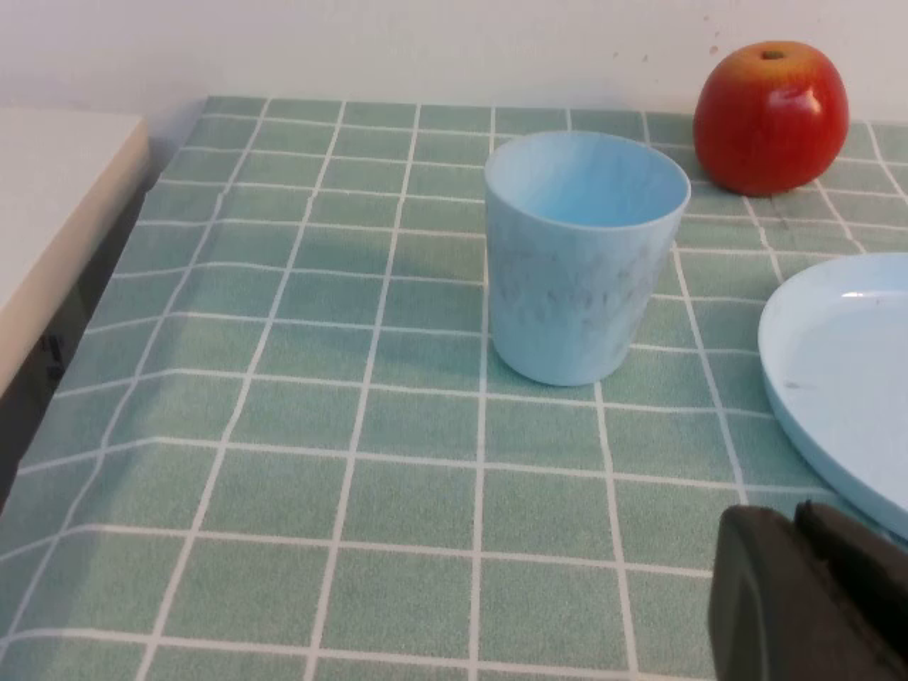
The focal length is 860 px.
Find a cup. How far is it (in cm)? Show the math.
Location: (585, 206)
Edges: (588, 132), (588, 382)
Size in the image = 382 - 132 = 250 px
Real size ≈ 10.5 cm
Distance = focal length × real size / size in the image = 860 × 10.5 / 250 = 36.1 cm
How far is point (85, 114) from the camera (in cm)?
54.7
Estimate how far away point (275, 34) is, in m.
0.559
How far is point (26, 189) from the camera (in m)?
0.472
